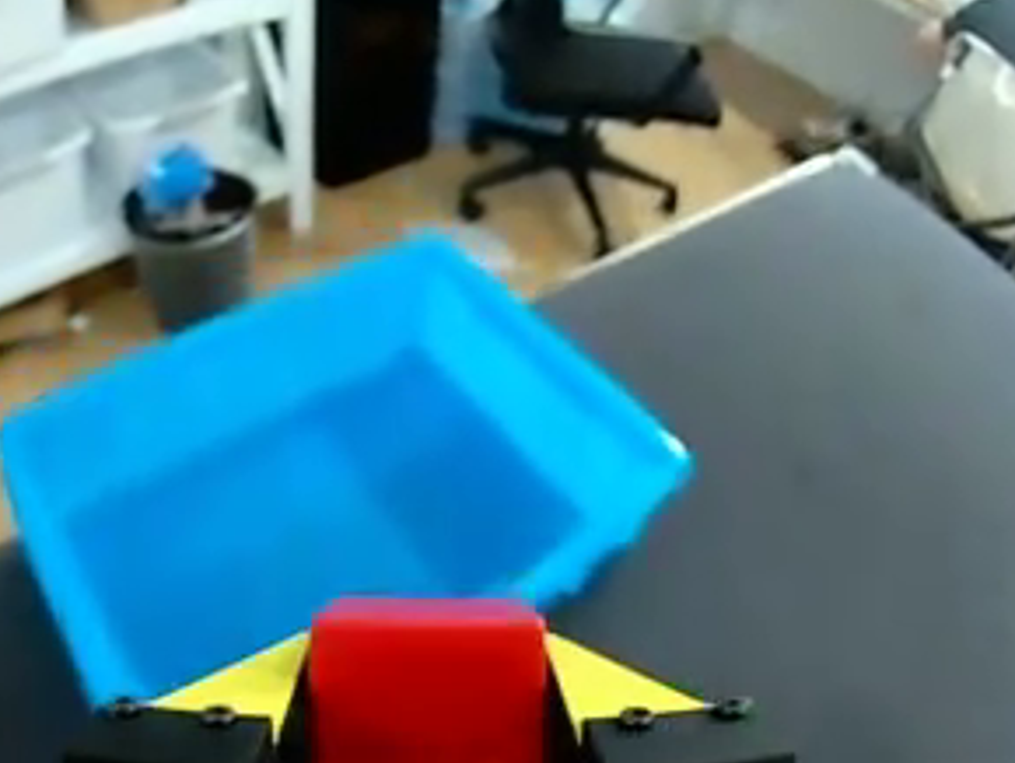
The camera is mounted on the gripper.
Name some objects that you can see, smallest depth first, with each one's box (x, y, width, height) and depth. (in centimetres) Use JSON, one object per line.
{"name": "gray trash can", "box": [122, 172, 137, 160], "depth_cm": 123.1}
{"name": "white plastic bin", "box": [80, 46, 168, 143], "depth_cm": 135.0}

